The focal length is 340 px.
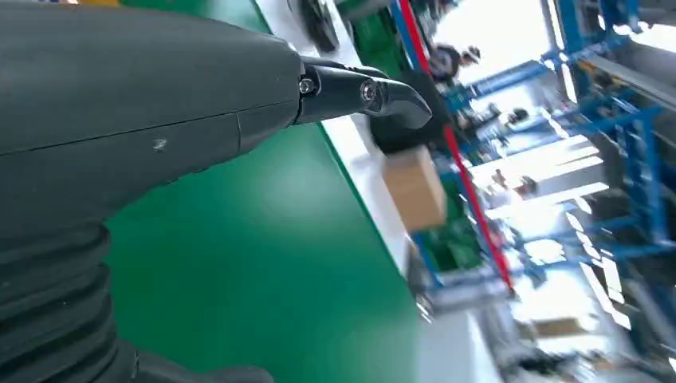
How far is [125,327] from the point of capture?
261mm

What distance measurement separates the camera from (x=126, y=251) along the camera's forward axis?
280 mm

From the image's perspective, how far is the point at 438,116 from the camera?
97.4 cm
